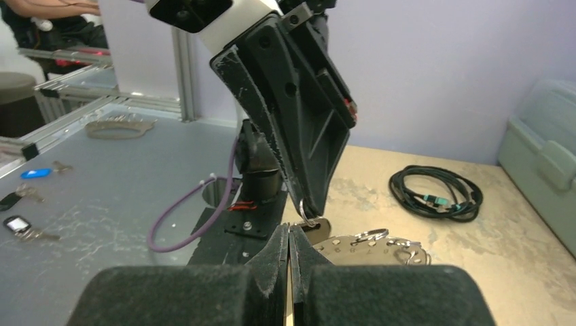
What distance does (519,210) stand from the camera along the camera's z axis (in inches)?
22.78

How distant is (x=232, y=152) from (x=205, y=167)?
14.6cm

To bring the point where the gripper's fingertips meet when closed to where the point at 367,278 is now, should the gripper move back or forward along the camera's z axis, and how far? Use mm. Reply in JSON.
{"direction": "back", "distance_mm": 114}

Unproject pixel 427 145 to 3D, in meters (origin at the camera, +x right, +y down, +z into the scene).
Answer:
(0.341, -0.055, 0.749)

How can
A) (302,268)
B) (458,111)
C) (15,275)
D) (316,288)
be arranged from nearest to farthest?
(316,288)
(302,268)
(15,275)
(458,111)

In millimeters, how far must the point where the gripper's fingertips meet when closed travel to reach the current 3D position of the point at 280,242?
38

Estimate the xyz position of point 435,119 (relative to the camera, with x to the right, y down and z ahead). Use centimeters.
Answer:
(34.4, -11.6, 71.1)

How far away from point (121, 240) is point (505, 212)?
2.244 ft

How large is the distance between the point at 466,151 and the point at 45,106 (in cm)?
135.3

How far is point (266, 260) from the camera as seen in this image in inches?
3.56

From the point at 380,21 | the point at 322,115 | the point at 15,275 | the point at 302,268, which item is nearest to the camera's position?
the point at 302,268

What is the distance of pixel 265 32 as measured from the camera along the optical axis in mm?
177

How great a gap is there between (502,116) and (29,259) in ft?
3.044

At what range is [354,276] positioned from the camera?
0.034 metres

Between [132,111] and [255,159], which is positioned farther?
[132,111]

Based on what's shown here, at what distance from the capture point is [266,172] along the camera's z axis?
1.565ft

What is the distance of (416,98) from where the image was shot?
69.1cm

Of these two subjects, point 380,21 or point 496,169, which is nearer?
point 380,21

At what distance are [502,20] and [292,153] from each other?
0.647m

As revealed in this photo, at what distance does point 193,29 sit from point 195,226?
335 millimetres

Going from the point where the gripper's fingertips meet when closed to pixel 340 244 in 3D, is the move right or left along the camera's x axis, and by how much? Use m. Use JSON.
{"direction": "right", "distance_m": 0.026}

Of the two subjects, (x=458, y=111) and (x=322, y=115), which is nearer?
(x=322, y=115)

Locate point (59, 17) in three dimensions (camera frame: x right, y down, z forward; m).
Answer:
(-1.085, -0.695, 1.353)

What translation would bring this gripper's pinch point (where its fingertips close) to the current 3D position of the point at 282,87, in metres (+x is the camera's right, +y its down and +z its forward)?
(-0.005, -0.076, 0.040)

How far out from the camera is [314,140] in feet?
0.661

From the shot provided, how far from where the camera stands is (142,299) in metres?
0.032

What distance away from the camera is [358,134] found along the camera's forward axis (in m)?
0.758
